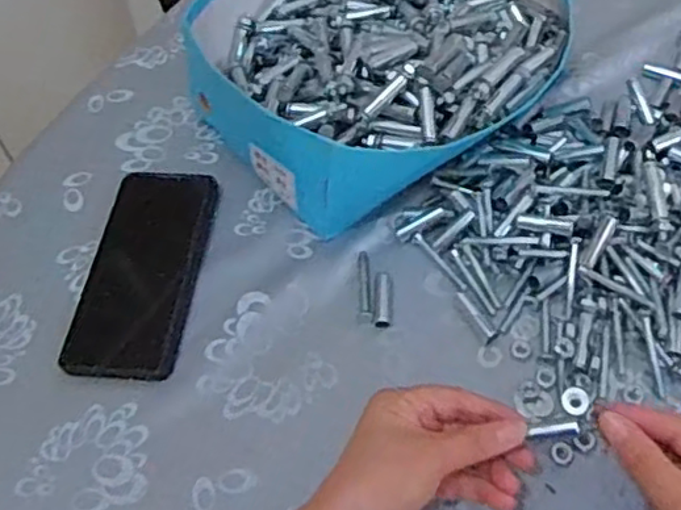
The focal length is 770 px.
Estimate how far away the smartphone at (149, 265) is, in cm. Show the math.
Opposite edges: (169, 173), (112, 378)
True size parallel to the image plane ≈ 15.7 cm
Size in the image = √((169 - 112)² + (378 - 173)²) = 213 px
Depth = focal length × true size / size in the image = 770 × 15.7 / 213 = 56.8 cm
